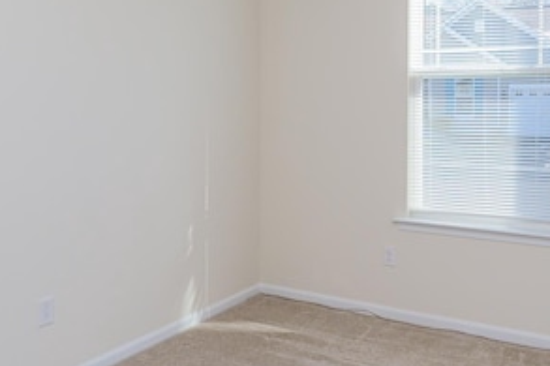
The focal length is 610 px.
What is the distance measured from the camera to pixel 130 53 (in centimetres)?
320

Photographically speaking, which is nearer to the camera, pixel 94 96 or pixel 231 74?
pixel 94 96

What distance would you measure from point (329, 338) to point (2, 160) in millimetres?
1921

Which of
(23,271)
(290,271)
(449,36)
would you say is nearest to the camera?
(23,271)

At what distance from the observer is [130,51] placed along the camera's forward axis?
3200mm

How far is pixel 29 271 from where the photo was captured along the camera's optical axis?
2872mm

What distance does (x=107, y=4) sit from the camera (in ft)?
10.0

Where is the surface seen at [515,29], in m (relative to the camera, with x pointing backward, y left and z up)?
(-3.17, -1.34, 0.85)

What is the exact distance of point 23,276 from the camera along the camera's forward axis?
2.85 meters

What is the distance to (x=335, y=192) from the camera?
12.9 ft

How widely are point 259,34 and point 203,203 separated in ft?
3.95

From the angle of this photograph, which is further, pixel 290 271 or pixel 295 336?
pixel 290 271

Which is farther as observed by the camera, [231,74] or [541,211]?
[231,74]

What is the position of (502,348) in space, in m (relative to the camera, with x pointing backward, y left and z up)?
(-3.30, -1.24, -0.88)

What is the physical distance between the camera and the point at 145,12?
10.7 feet

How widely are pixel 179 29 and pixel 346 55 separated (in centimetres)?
104

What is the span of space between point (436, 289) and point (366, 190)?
28.4 inches

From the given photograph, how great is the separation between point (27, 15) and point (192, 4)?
106cm

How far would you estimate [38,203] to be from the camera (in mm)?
2869

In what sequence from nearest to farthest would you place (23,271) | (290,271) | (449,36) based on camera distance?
(23,271) → (449,36) → (290,271)

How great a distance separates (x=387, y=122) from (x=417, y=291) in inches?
40.5

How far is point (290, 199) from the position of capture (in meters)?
4.14

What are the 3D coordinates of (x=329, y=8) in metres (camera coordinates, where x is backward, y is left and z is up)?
(-3.77, -0.35, 1.12)
